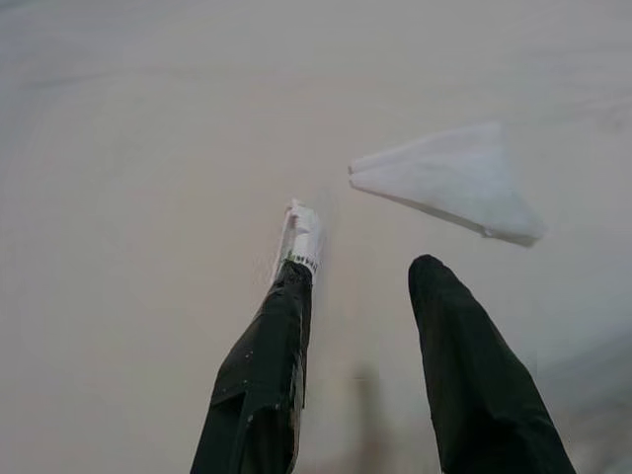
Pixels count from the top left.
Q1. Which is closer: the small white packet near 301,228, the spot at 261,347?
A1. spot at 261,347

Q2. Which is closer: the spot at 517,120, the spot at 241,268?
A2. spot at 241,268

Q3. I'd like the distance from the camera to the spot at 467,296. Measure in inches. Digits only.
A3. 3.2

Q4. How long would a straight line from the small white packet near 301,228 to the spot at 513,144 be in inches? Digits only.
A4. 5.9

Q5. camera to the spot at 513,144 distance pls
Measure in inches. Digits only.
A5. 10.1

